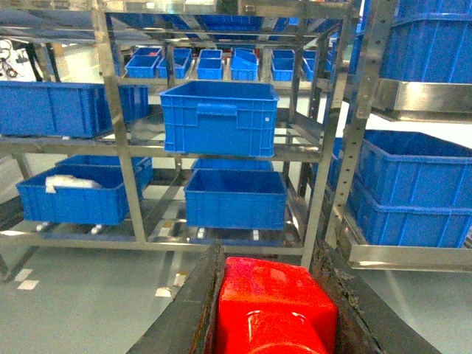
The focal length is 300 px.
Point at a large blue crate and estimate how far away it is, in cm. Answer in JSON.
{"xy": [212, 117], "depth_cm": 79.2}
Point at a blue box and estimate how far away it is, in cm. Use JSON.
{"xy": [38, 108], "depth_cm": 96.9}
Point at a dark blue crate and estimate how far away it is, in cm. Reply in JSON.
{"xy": [102, 206], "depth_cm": 123.1}
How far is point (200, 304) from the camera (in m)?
0.066
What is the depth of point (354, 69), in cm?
88.4
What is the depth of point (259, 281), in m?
0.083
